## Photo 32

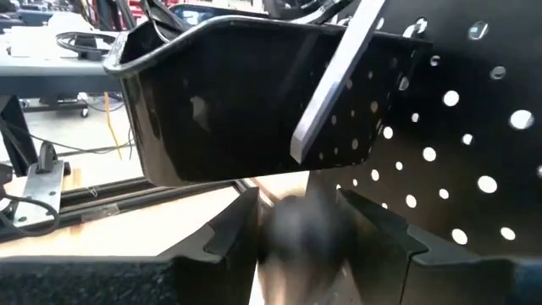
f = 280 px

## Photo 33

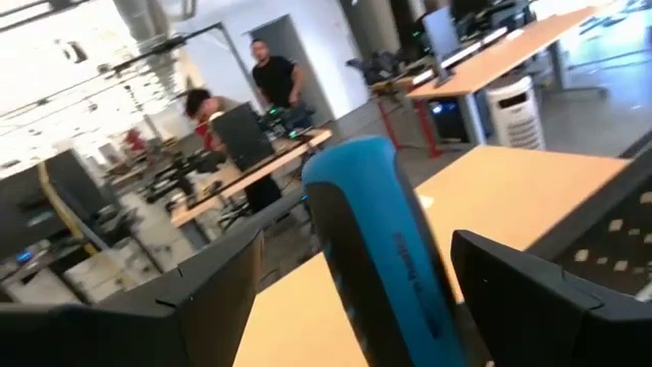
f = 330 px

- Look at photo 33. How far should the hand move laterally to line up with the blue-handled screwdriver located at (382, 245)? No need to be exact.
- right: 4 millimeters
